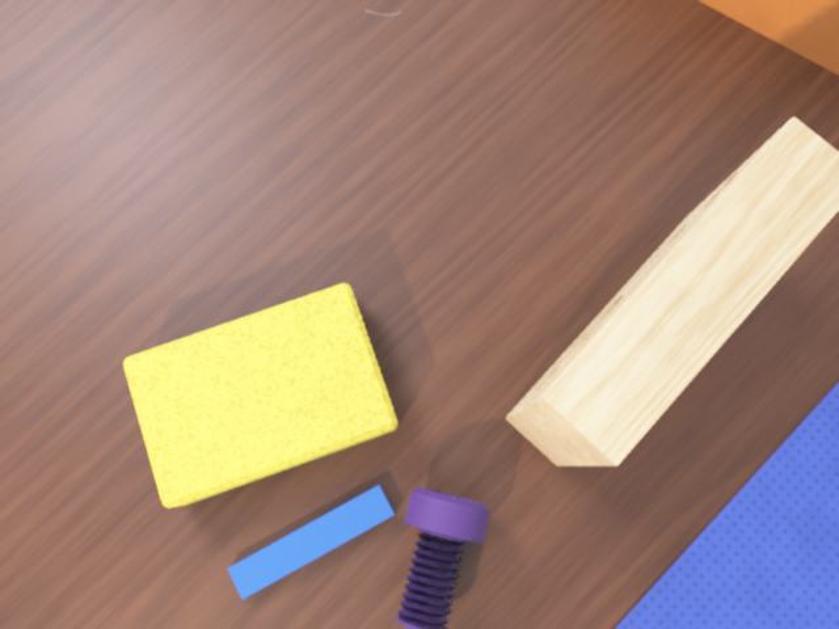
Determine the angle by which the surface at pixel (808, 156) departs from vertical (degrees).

90

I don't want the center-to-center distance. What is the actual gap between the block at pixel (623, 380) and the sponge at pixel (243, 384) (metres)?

0.044

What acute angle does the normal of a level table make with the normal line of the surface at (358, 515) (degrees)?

0

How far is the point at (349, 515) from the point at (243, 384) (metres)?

0.067

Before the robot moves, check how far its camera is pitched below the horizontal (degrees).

79

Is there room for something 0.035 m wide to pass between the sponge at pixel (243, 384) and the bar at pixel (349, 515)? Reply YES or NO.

NO

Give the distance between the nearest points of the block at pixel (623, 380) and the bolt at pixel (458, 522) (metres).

0.031

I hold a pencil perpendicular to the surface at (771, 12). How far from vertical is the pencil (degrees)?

90

